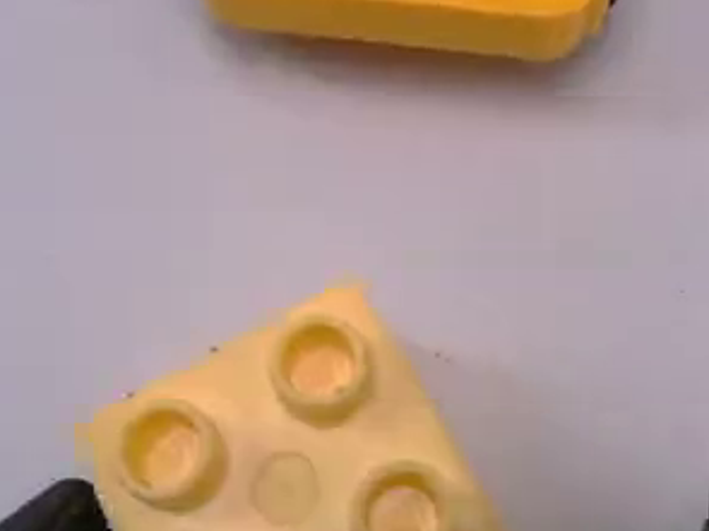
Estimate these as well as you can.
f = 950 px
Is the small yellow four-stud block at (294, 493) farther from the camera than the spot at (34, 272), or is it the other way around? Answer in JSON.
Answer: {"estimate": "spot at (34, 272)"}
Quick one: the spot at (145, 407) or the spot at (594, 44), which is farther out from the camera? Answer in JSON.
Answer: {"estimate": "spot at (594, 44)"}
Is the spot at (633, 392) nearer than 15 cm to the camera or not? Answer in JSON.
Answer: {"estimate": true}
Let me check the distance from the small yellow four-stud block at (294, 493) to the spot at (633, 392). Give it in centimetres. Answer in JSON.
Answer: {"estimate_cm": 4.5}
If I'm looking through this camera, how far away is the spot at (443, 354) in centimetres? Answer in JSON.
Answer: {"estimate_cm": 11.7}
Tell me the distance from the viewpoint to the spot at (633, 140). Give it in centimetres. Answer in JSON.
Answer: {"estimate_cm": 12.6}
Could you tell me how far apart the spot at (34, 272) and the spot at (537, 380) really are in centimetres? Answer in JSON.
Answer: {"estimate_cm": 6.6}
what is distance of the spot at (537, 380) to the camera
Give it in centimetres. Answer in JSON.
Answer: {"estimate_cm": 11.5}
